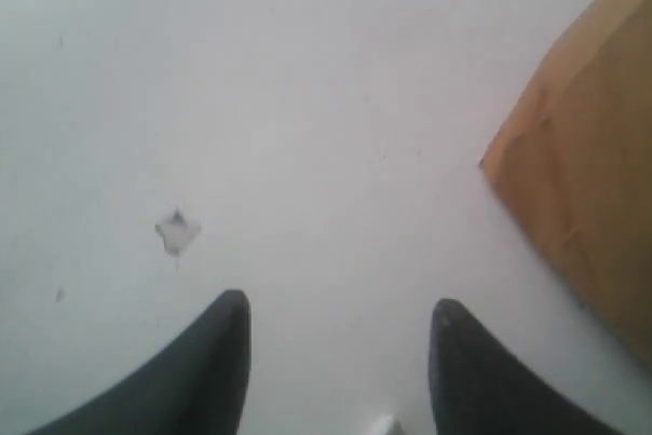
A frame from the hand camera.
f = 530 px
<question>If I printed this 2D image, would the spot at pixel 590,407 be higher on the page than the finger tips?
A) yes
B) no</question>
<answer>B)</answer>
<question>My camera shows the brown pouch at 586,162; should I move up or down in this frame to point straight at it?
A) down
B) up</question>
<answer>B)</answer>
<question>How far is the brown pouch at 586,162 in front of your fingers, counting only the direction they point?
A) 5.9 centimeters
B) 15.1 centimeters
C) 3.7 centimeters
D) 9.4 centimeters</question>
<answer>D)</answer>
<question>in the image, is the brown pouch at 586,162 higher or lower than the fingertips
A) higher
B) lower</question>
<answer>A)</answer>
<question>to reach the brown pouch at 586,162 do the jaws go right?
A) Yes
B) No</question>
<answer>A)</answer>
